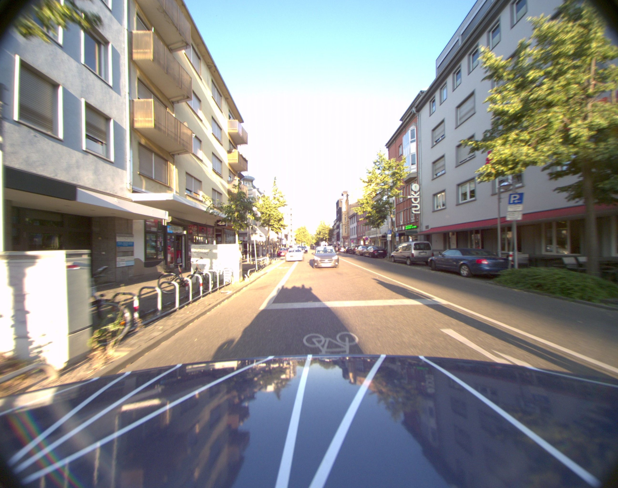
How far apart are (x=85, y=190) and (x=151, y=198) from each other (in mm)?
2156

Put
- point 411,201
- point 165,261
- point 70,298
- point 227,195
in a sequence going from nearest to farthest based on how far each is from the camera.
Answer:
1. point 70,298
2. point 165,261
3. point 227,195
4. point 411,201

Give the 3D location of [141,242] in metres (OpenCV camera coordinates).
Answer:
(-8.02, -0.19, 10.33)

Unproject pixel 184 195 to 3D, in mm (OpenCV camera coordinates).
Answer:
(-8072, -3282, 13913)

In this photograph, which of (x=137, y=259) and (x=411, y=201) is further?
(x=411, y=201)

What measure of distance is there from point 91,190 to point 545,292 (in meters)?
15.6

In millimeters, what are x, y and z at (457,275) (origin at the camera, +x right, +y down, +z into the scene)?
(7869, 1549, 11609)

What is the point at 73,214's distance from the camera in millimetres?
7134

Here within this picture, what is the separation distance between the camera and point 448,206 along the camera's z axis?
18.5m

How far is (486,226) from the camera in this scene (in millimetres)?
12821

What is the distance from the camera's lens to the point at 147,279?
10.7 meters

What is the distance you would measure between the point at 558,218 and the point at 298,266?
1452cm

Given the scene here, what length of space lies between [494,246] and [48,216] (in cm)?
2165

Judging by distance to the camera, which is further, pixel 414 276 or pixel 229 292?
pixel 414 276

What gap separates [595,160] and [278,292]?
9.98 meters

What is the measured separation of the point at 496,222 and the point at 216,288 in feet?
51.4

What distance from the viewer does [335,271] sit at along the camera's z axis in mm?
13569

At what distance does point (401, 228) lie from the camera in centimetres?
2755

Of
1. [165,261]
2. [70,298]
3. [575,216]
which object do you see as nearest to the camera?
[70,298]

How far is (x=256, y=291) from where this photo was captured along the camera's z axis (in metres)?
8.24

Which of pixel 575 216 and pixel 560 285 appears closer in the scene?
pixel 560 285

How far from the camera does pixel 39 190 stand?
4.98 meters

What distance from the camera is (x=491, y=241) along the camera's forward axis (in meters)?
14.0
